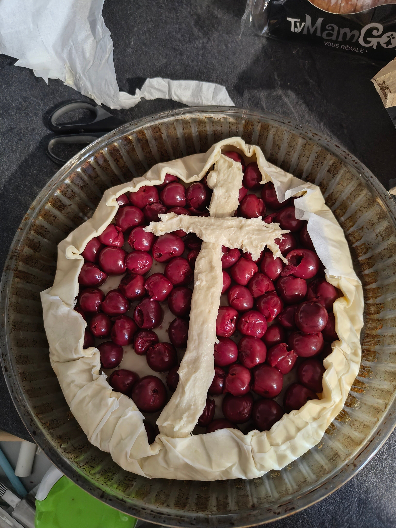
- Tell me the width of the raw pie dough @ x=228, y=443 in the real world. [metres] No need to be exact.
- Around 0.23 metres across.
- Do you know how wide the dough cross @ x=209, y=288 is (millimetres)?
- Somewhere near 99 millimetres.
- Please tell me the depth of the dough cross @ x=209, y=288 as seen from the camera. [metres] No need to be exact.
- Approximately 0.37 metres.
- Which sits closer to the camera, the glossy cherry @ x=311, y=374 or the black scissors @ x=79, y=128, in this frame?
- The nearer one is the glossy cherry.
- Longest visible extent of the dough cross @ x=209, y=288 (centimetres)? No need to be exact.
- Maybe 20 centimetres.
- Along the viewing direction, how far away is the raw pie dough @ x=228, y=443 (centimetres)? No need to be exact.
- Around 34 centimetres.
